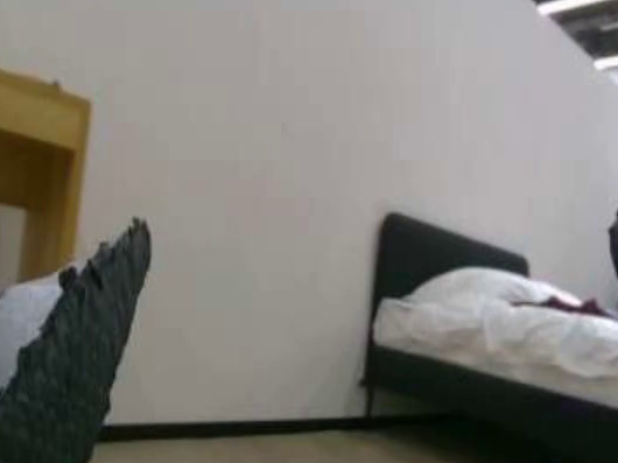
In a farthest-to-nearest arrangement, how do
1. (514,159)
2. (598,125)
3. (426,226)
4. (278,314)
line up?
(598,125) → (514,159) → (426,226) → (278,314)

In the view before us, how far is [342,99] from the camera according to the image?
8.839 ft

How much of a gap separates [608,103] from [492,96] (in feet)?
5.721

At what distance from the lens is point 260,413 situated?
2.421m

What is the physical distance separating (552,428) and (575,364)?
0.696 feet

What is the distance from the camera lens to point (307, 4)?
2.548 m

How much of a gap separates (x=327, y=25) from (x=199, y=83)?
70.8 centimetres

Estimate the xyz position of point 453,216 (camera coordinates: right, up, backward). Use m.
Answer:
(0.844, 0.067, -3.274)

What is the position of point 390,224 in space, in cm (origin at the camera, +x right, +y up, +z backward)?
(41.7, 2.7, -287.8)

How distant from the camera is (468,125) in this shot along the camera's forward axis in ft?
10.956

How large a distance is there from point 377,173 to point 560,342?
1105 mm

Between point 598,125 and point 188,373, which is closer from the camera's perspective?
point 188,373

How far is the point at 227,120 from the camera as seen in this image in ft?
7.553

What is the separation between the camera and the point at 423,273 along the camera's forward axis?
9.898 ft

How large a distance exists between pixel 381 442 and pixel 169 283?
1.148 metres

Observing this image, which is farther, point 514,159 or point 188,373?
point 514,159

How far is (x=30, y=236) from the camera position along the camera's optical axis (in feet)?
5.548

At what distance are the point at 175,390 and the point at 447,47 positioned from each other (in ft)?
6.779

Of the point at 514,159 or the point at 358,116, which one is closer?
the point at 358,116

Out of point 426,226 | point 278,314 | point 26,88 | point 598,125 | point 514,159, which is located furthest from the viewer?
point 598,125

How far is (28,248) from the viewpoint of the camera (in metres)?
1.693

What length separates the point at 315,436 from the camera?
99.88 inches

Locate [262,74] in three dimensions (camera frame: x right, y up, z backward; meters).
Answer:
(-0.188, 0.496, -2.407)
